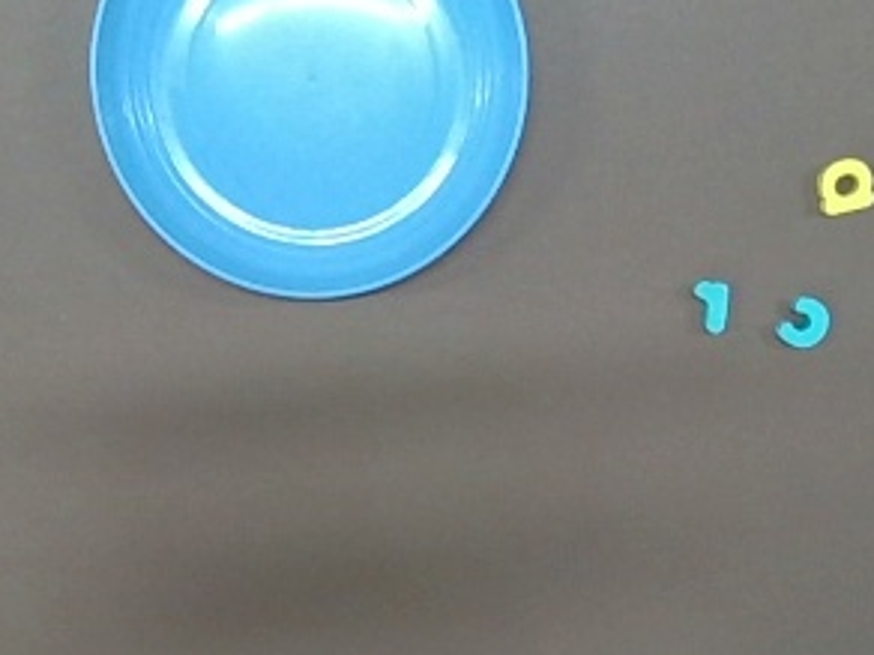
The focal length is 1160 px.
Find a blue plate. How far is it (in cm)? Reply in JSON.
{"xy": [309, 67], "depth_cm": 53.9}
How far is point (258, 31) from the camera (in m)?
0.534
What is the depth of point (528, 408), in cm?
58.9
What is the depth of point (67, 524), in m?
0.606
